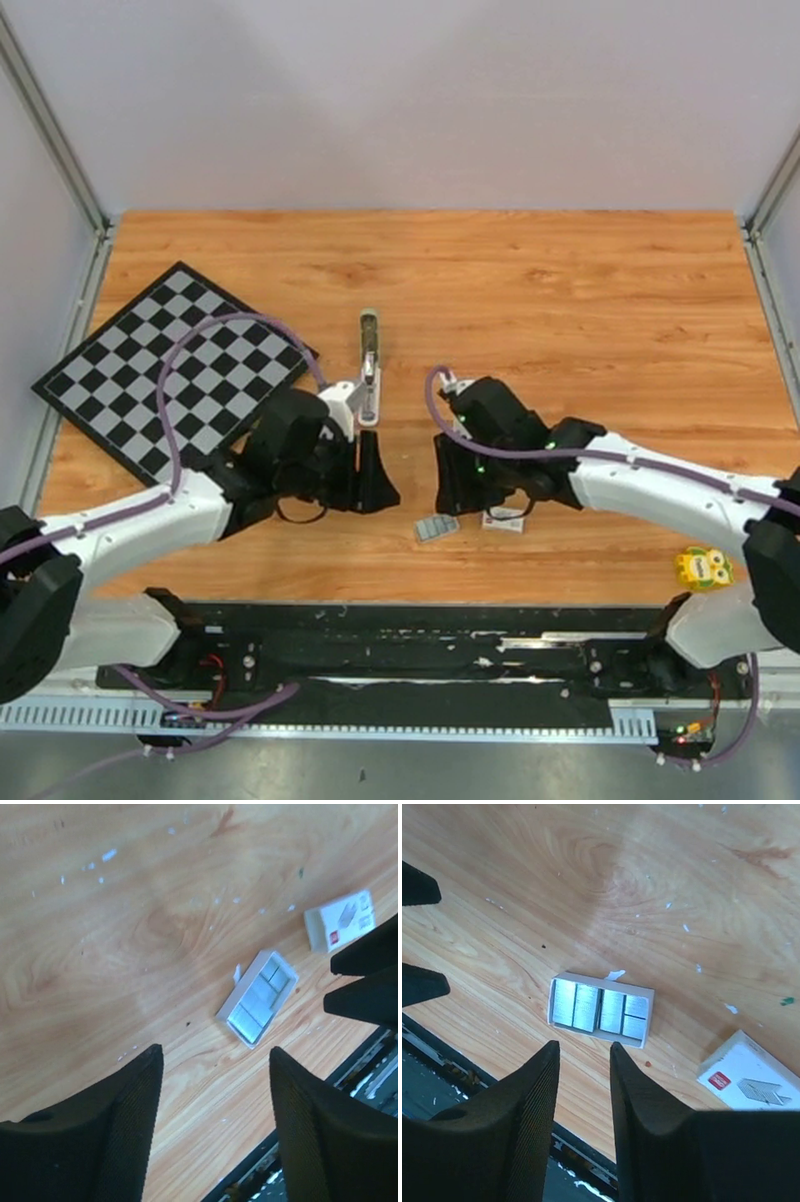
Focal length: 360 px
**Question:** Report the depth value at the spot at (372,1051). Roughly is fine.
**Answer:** 32 centimeters

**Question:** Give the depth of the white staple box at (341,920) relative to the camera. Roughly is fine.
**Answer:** 25 centimeters

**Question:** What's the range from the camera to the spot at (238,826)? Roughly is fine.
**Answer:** 22 centimeters

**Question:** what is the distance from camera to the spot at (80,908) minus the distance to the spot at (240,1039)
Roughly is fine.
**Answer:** -4 centimeters

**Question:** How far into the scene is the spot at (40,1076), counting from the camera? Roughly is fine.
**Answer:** 18 centimeters

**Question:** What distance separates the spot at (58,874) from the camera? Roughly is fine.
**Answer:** 17 centimeters

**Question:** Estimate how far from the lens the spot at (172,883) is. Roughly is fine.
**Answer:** 20 centimeters

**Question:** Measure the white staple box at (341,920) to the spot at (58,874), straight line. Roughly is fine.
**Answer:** 18 centimeters

